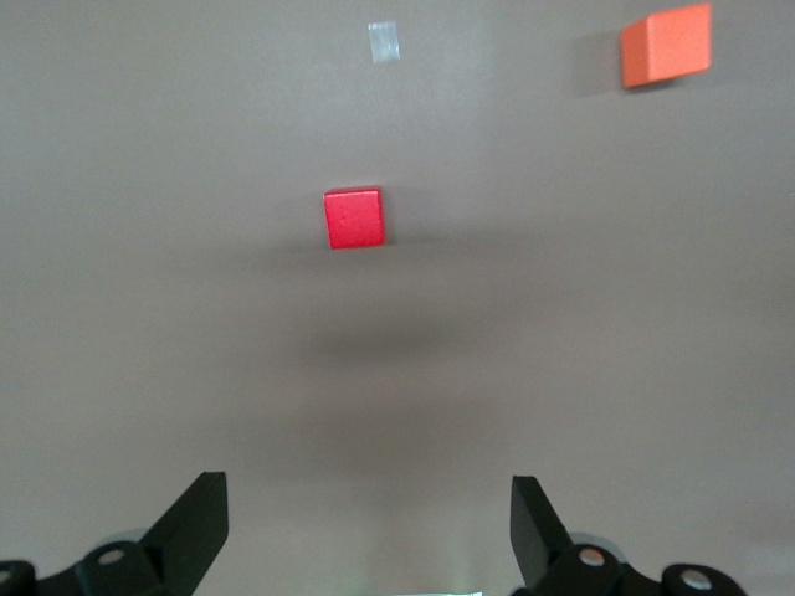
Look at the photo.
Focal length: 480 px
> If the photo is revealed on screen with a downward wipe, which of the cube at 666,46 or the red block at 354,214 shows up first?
the cube
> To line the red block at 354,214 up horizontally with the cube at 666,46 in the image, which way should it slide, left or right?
right
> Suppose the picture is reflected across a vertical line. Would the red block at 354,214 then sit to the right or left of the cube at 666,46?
right
